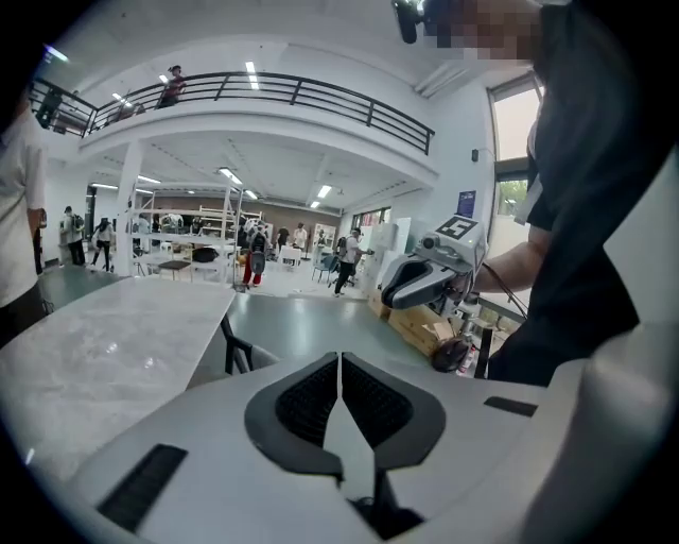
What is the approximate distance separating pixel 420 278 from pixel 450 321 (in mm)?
1923

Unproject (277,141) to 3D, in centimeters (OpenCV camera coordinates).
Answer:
(-92.7, -198.7, 192.4)

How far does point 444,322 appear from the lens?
1.615m

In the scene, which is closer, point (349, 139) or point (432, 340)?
point (432, 340)

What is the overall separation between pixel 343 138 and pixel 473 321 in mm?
3203

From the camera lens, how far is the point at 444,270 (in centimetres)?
19.0

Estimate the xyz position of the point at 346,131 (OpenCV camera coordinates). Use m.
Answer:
(0.109, -2.076, 1.879)

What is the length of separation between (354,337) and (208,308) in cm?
165.5

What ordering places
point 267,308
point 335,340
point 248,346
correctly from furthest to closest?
point 267,308 → point 335,340 → point 248,346

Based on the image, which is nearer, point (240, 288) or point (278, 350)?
point (278, 350)

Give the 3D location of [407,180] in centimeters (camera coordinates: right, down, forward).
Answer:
(125.2, -169.7, 253.4)

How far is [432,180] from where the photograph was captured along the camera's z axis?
245.2 centimetres

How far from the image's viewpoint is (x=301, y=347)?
58.60 inches

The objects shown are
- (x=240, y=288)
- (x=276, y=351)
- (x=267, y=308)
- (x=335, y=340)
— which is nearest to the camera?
(x=276, y=351)

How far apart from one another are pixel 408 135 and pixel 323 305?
3.527 m

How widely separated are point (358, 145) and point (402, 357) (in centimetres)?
290.6

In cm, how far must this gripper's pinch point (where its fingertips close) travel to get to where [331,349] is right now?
162.6

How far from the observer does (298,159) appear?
2.945 metres

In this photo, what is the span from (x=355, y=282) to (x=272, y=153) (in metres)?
4.084

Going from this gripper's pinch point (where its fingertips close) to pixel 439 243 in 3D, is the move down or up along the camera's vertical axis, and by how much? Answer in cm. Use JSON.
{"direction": "up", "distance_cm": 9.7}

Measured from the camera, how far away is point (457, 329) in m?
1.552

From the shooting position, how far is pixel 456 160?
1980mm

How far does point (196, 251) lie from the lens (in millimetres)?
2096

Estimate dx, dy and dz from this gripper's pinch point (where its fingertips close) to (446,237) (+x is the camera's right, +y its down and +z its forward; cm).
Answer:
(14.5, -10.5, 9.1)

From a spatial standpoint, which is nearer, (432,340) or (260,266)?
(432,340)

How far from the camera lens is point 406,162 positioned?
2264mm

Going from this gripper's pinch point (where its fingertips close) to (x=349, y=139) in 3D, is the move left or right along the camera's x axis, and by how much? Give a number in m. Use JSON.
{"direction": "right", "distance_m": 0.150}
